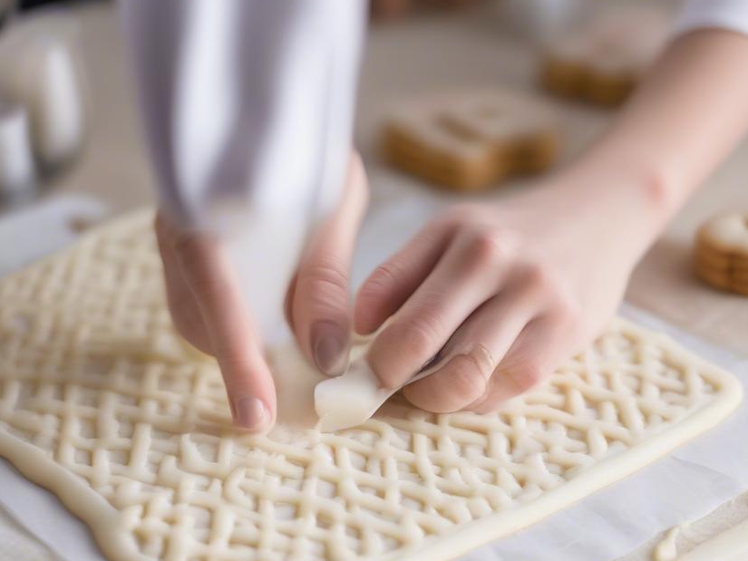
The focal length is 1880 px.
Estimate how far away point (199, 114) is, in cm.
54.4
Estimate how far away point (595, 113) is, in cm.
98.9
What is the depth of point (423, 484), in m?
0.663
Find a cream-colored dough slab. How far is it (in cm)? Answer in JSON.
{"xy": [292, 484], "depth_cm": 66.4}
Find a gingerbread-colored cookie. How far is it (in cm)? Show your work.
Location: (471, 138)
Opposite edges: (383, 141), (558, 134)
Apparent size = √((558 − 383)² + (141 − 134)²) = 175 px
Physical size ≈ 8.6 cm
Depth = focal length × physical size / apparent size = 1880 × 8.6 / 175 = 92.4 cm
